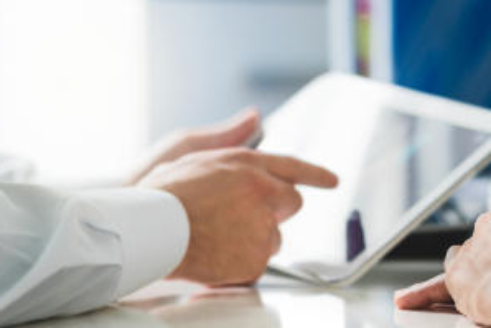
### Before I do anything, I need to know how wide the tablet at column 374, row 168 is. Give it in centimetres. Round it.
approx. 16 cm

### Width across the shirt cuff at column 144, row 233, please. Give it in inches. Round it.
approx. 3 in

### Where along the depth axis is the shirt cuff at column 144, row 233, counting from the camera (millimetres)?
approx. 1312 mm

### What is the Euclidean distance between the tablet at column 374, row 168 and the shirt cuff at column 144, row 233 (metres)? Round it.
approx. 0.25 m

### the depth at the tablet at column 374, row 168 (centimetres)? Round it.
approx. 148 cm

